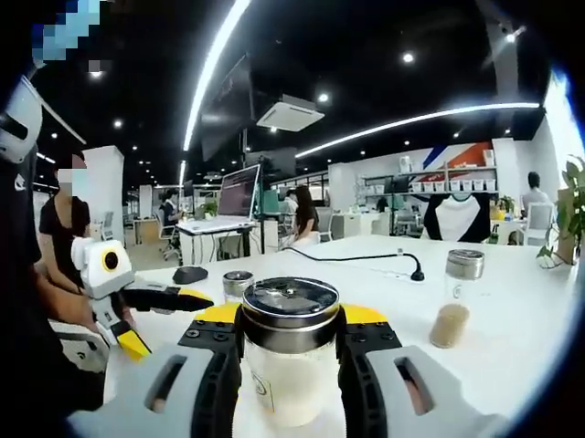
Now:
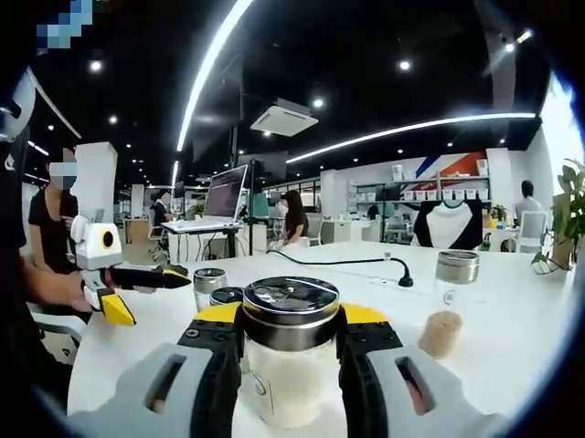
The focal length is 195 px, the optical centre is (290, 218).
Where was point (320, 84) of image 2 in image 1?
[323, 78]
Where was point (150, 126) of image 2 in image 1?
[155, 127]
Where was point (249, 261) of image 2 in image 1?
[264, 259]
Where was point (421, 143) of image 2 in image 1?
[428, 134]
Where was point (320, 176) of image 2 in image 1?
[328, 170]
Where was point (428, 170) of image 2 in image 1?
[435, 161]
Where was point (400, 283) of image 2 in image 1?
[413, 277]
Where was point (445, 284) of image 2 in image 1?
[454, 280]
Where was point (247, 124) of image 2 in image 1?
[254, 122]
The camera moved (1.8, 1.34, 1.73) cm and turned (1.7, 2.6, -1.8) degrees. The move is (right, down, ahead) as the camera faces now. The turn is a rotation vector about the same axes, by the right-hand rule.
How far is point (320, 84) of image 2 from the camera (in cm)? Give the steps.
In image 1: (323, 78)
Lens distortion: too large to triangulate
Depth by eye ≈ 247.5 cm
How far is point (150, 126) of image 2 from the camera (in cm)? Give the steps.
In image 1: (155, 127)
Lens distortion: too large to triangulate
Depth by eye ≈ 306.1 cm
